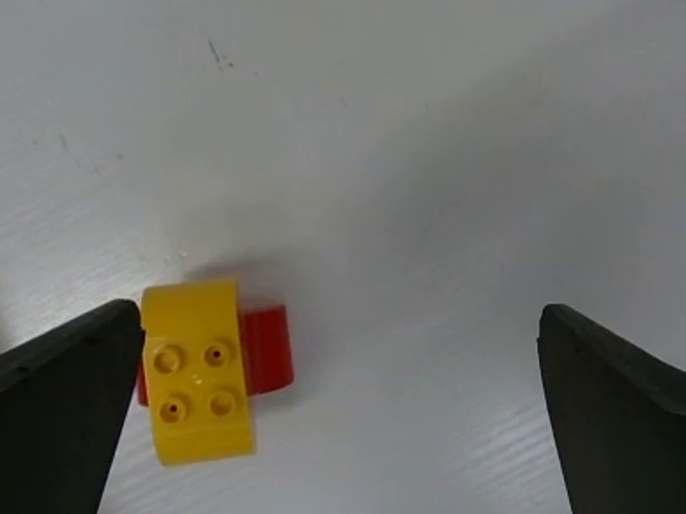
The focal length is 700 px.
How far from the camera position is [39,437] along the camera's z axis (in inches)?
4.19

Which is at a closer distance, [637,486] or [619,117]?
[637,486]

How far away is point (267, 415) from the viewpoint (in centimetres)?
28.9

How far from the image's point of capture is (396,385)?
29.3 centimetres

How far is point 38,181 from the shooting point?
27.8cm

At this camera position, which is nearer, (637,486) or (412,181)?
(637,486)

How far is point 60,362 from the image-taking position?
113 millimetres

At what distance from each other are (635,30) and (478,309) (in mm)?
142

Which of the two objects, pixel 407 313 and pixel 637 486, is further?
pixel 407 313

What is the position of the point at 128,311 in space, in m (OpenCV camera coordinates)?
(-0.044, 0.011, 0.145)

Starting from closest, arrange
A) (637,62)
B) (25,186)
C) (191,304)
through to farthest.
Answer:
(191,304) < (25,186) < (637,62)

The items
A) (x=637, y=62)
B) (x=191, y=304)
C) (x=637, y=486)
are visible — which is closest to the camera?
(x=637, y=486)

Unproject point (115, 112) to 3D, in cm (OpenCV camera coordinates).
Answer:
(-9.1, -5.8, 28.0)

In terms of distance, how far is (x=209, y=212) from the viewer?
0.932 ft

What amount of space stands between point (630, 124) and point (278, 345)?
0.179 meters

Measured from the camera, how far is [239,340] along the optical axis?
0.232 m

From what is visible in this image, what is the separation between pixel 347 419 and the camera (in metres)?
0.291

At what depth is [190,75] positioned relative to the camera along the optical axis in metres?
0.282

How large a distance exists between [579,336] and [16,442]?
0.299 ft

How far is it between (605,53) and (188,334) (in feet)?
0.695

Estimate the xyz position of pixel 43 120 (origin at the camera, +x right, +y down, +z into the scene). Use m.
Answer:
(-0.120, -0.054, 0.277)

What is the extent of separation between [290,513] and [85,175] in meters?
0.161

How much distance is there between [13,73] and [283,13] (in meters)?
0.111
